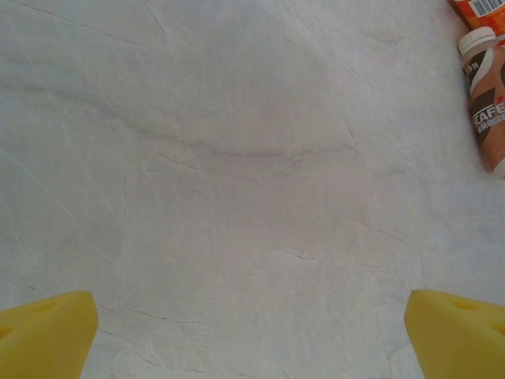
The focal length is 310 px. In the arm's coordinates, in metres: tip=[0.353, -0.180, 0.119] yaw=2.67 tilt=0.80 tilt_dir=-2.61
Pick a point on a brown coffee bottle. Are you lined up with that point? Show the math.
Brown coffee bottle: pixel (488, 110)
Where the gripper would land if lowered vertically: (166, 281)
Gap right in the picture ≈ 0.317 m
Gap up in the picture ≈ 0.158 m
Picture right, in the arm's axes = (cos(yaw), sin(yaw)) = (cos(2.67), sin(2.67)) = (-0.891, 0.454)
Picture up, in the arm's axes = (-sin(yaw), cos(yaw)) = (-0.454, -0.891)
Move = gap right · picture right + gap up · picture up = 0.317 · (-0.891, 0.454) + 0.158 · (-0.454, -0.891) = (-0.354, 0.003) m
New position = tip + move = (0.353, -0.180) + (-0.354, 0.003) = (-0.001, -0.177) m
Distance to move = √((-0.354)² + 0.003²) = 0.354 m
Lined up (within 0.02 m)? 0.354 ≥ 0.02, so no
